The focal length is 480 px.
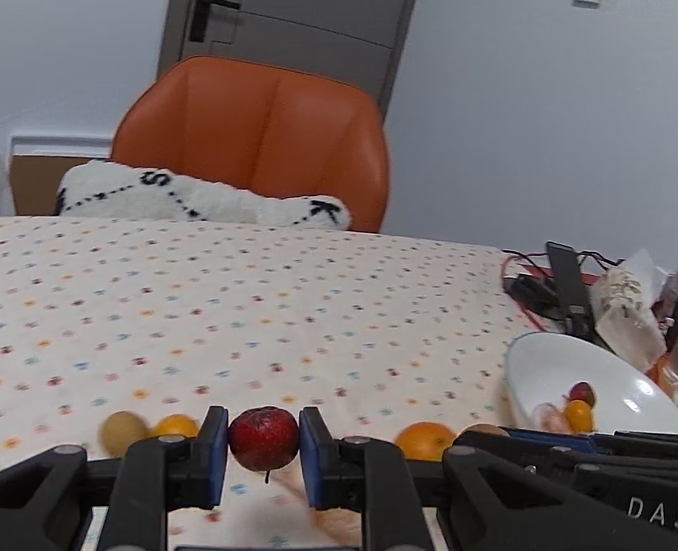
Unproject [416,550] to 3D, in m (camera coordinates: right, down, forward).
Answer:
(0.013, 0.039, 0.061)

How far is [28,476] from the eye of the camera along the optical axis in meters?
0.073

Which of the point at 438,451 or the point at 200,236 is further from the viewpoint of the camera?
the point at 200,236

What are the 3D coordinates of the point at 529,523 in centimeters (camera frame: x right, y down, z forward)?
(3.1, 3.7, 6.3)

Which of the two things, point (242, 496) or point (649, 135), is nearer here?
point (242, 496)

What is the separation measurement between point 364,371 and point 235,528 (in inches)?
6.15

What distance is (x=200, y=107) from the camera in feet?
2.538

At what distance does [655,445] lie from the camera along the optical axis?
16.6cm

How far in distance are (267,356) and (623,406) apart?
0.311 m

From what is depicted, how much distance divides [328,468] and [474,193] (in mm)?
1392

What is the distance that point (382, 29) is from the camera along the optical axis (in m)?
1.653

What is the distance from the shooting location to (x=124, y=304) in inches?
12.62

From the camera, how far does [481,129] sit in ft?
4.489

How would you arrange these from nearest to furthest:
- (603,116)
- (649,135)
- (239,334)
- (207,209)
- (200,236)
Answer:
(239,334)
(200,236)
(207,209)
(649,135)
(603,116)

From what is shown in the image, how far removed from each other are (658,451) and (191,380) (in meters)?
0.256

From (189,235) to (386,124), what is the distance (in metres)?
1.517

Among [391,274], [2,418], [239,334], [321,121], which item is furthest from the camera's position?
[321,121]

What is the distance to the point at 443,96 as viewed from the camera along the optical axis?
1.515 metres

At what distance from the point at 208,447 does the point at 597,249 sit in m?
1.119

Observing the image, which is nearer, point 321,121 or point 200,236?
point 200,236

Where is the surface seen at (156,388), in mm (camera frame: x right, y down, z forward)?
(-105, 65, 258)

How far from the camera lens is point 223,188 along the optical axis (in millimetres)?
745

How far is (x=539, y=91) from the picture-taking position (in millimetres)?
1157
